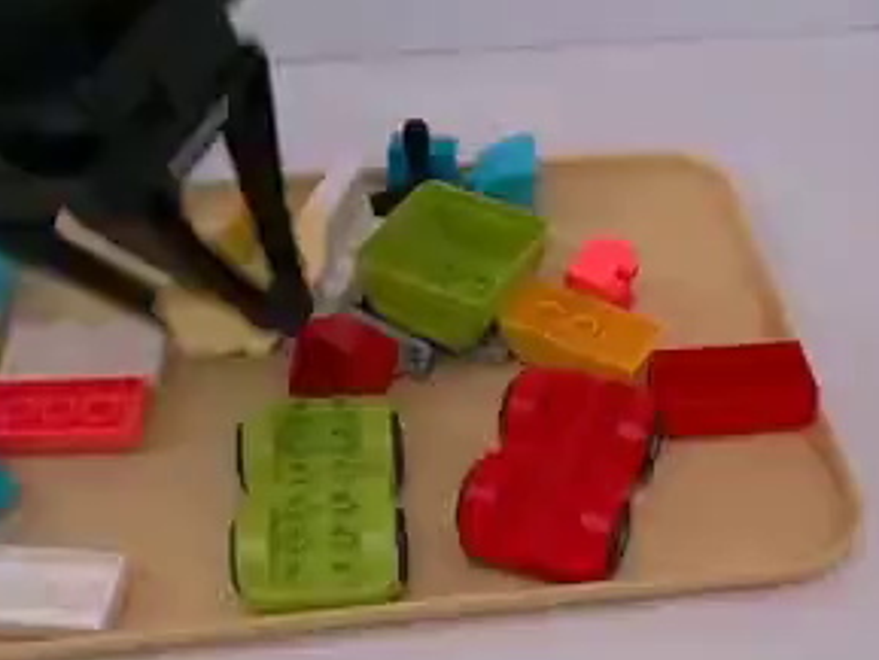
### In a pixel editor, which arrow, right or left, would you hold to drag a marker placed on the small yellow block at pixel x=552, y=323 over to the green car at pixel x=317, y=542?
left

### If a cloth were dragged sideways across the view toward the left, which would be the final one it met, the small yellow block at pixel x=552, y=323 or the green car?
the green car

### Suppose you tipped the photo onto its side so its top edge faced right. Which of the small yellow block at pixel x=552, y=323 or the green car would sit nearer the left edge?
the green car

